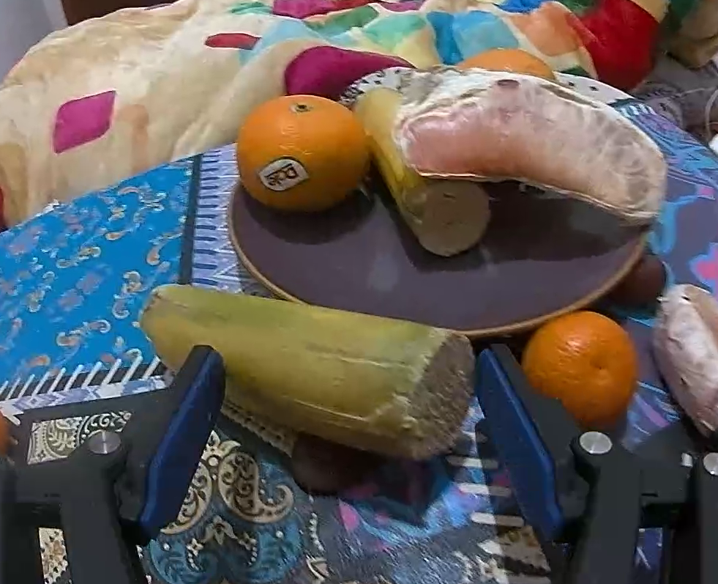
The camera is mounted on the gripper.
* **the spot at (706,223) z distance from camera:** 178 millimeters.
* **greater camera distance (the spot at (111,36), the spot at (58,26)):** The spot at (58,26).
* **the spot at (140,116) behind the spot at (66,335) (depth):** 255 millimeters.
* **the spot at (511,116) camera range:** 152 millimeters.
